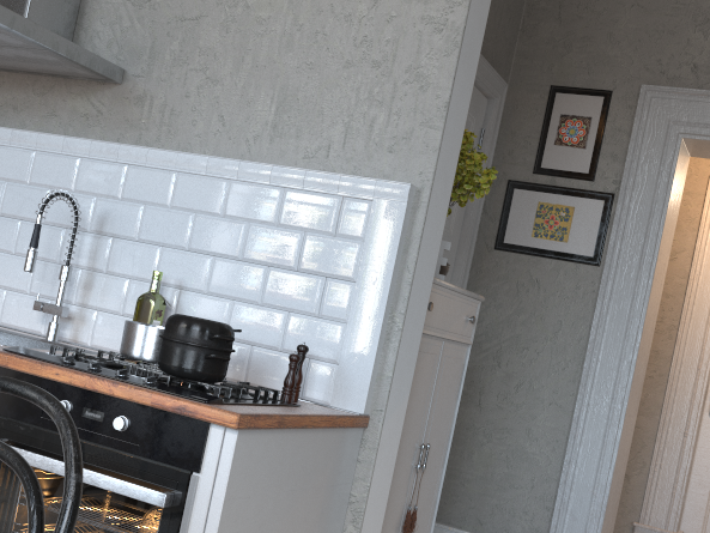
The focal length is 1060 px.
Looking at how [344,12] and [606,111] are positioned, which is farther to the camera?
[606,111]

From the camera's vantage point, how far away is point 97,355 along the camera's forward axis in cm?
286

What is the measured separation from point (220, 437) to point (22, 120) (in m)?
1.78

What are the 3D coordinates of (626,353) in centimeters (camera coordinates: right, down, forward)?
(118, 38, 467)

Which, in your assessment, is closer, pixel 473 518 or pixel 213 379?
pixel 213 379

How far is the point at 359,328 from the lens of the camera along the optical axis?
299cm

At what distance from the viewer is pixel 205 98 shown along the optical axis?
334cm

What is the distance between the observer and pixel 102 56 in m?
3.52

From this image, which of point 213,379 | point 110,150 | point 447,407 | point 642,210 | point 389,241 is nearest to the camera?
point 213,379

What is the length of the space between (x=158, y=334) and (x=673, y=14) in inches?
121

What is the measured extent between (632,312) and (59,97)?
2.59m

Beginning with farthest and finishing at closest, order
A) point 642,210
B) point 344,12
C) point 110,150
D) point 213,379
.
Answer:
1. point 642,210
2. point 110,150
3. point 344,12
4. point 213,379

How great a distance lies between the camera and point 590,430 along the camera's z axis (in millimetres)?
4674

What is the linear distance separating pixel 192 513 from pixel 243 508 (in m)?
0.13

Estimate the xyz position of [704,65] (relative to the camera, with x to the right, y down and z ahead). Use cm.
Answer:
(151, -87, 473)

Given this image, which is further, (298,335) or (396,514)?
(396,514)

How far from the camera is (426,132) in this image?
120 inches

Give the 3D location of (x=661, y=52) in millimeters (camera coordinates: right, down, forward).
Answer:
(1349, -944, 4804)

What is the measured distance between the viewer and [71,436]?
1.42 m

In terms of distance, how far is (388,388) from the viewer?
9.79 ft

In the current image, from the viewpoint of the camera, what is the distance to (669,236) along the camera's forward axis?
194 inches

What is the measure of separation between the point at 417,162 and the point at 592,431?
211 cm

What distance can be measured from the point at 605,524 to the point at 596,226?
4.30ft
